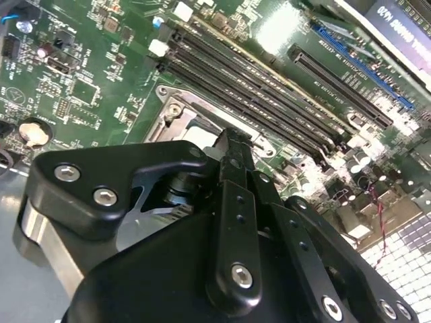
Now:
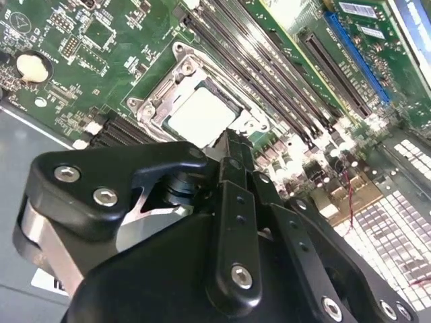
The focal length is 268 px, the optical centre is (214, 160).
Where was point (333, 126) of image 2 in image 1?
[348, 142]
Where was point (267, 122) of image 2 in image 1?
[272, 146]
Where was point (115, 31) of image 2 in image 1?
[98, 87]
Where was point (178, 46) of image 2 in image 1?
[162, 89]
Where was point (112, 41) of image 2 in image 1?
[98, 96]
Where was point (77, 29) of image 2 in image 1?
[64, 92]
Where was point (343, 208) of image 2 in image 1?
[376, 226]
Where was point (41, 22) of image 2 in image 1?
[32, 92]
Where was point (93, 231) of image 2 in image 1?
on the gripper
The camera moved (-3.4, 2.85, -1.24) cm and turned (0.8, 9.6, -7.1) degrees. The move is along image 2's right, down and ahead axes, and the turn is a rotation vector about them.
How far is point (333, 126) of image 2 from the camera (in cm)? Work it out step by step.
Same point in image 1: (348, 142)
Lens distortion: small
With the camera's turn undone = (348, 142) rotated by (-0.8, -9.6, 7.1) degrees = (297, 160)
Shift in x = 297 - 333 = -36 px
Pixels from centre = 297 - 214 = 83 px
Depth = (focal length * move right - pixels from centre * move ahead) / shift = (268 * (-3.4) - 83 * (-1.24)) / (-36) = (-911.2 - (-102.92)) / (-36) = -808.28 / (-36) = 22.5 cm
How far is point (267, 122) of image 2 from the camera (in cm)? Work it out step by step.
Same point in image 1: (272, 146)
Lens distortion: small
With the camera's turn undone = (272, 146) rotated by (-0.8, -9.6, 7.1) degrees = (227, 154)
Shift in x = 227 - 267 = -40 px
Pixels from centre = 227 - 214 = 13 px
Depth = (focal length * move right - pixels from centre * move ahead) / shift = (268 * (-3.4) - 13 * (-1.24)) / (-40) = (-911.2 - (-16.12)) / (-40) = -895.08 / (-40) = 22.4 cm
